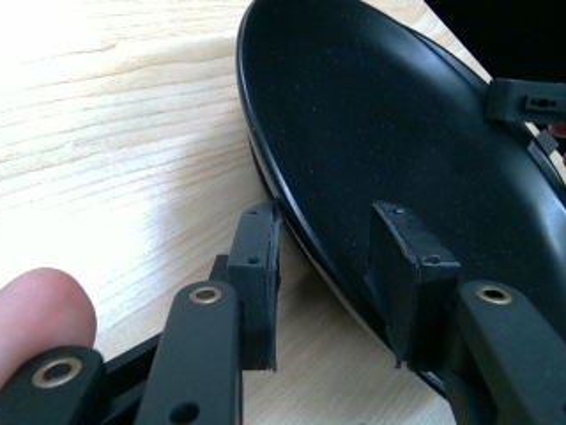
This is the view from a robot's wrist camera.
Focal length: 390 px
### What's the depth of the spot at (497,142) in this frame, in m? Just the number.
0.227

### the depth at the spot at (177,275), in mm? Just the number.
150

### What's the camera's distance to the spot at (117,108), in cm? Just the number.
17.3

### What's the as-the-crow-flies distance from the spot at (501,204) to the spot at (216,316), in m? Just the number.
0.197

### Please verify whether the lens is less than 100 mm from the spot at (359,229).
No.

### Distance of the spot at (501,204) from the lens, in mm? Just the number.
210

